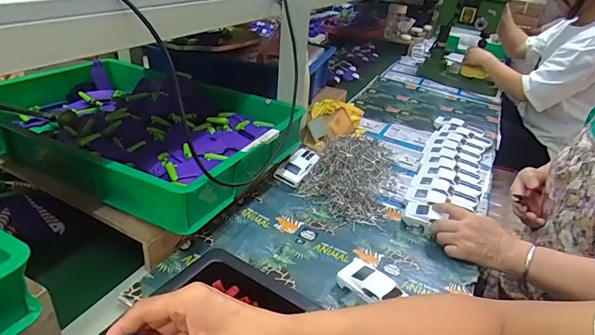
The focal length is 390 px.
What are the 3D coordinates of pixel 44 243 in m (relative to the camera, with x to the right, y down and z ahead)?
(-0.390, 0.117, 0.604)

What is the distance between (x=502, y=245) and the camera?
23.50 inches

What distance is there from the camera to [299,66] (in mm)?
738

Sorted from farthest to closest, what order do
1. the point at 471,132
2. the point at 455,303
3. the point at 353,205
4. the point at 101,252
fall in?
the point at 471,132, the point at 353,205, the point at 101,252, the point at 455,303

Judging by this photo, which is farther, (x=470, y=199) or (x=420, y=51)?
(x=420, y=51)

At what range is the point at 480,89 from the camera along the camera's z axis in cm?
133.9

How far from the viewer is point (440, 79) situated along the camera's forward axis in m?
1.415

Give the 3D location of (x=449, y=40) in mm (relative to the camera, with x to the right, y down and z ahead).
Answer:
(585, -489, 1506)

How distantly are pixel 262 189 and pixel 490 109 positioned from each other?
2.791ft

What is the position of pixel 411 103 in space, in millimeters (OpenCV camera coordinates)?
(369, -207, 1266)

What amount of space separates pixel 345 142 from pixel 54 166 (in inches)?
20.25

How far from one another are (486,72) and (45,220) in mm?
1268

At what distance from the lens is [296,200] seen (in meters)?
0.740

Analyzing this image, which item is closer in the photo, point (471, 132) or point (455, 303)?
point (455, 303)

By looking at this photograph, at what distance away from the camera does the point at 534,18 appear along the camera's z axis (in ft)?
4.285

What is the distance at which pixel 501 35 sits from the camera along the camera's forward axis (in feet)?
4.393

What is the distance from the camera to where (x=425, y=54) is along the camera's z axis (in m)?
1.697

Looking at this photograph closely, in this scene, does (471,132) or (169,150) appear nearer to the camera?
(169,150)

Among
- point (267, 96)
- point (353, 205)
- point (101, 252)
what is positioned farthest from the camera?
point (267, 96)

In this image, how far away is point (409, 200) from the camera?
73.8cm

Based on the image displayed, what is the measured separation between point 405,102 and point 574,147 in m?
0.648

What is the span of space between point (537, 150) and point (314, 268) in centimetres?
105.1

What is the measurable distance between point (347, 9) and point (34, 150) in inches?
71.62
